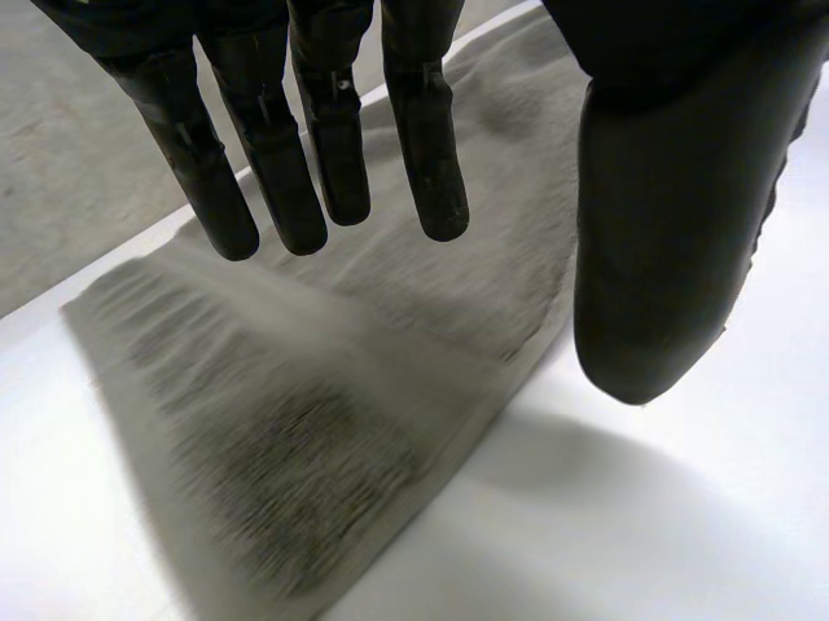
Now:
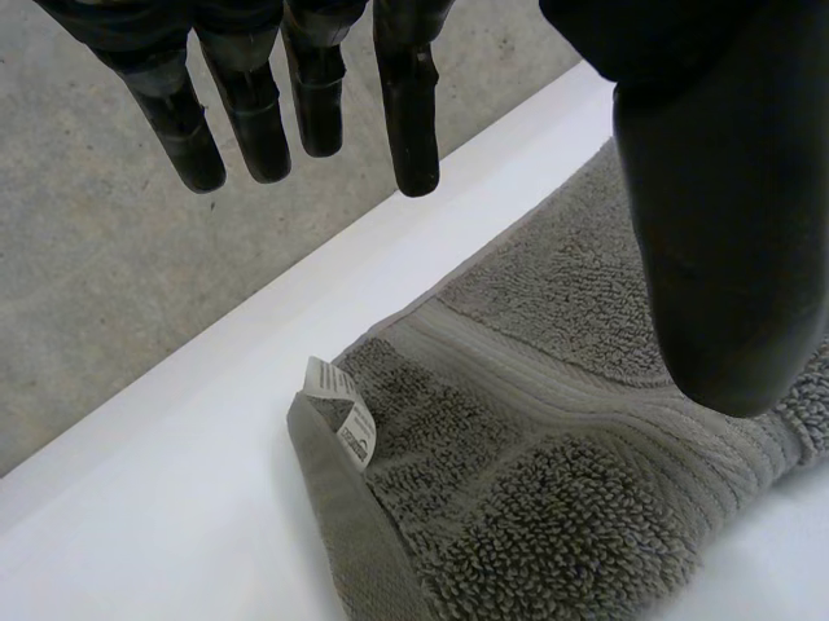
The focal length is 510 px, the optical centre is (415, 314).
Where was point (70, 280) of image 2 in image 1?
out of view
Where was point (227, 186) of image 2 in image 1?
[24, 173]
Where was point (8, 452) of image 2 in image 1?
out of view
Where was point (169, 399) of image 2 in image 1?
out of view
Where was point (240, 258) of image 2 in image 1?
[43, 245]
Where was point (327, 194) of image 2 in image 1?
[140, 186]
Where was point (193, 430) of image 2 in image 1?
out of view
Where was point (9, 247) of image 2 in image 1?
out of view
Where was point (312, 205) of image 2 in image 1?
[125, 195]
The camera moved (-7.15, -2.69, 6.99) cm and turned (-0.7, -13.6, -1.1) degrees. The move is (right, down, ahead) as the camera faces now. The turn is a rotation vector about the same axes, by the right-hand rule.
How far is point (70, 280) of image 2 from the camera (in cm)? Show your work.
In image 1: out of view, so can't triangulate
Estimated depth ≈ 48.5 cm
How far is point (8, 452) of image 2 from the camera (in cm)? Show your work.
In image 1: out of view, so can't triangulate
Estimated depth ≈ 48.9 cm
